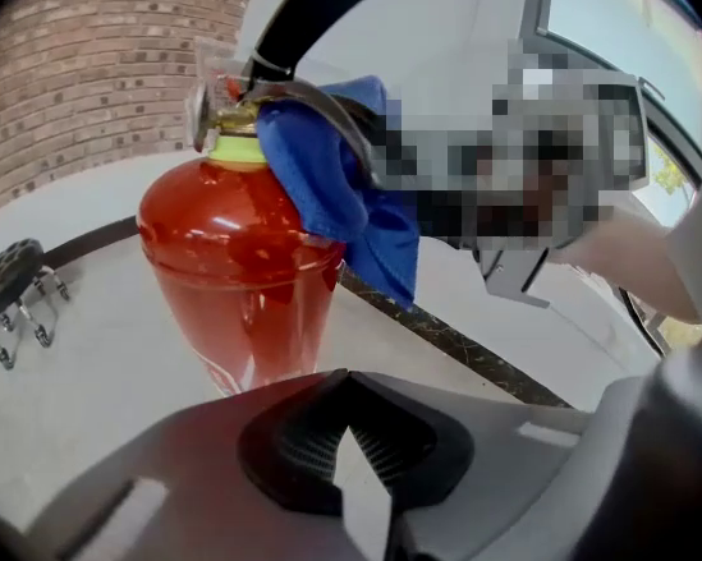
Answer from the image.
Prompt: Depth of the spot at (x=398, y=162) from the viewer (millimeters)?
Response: 83 millimeters

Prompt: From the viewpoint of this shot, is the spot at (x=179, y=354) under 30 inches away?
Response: Yes

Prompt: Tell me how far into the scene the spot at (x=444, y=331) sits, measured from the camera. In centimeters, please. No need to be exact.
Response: 53 centimeters

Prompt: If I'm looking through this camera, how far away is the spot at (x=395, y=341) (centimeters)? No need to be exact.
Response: 55 centimeters

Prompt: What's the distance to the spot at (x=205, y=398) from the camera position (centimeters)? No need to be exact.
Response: 30 centimeters

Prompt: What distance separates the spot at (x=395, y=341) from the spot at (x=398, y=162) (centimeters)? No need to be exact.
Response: 54 centimeters

